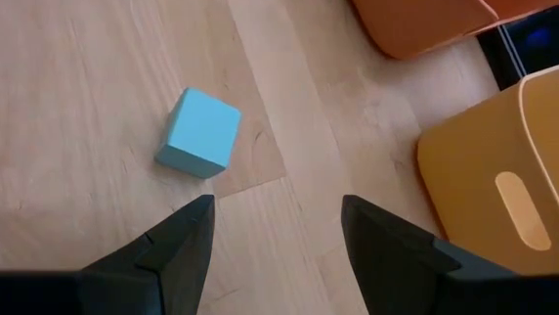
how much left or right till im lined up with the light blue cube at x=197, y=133 left 3 cm
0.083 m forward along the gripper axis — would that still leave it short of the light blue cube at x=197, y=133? no
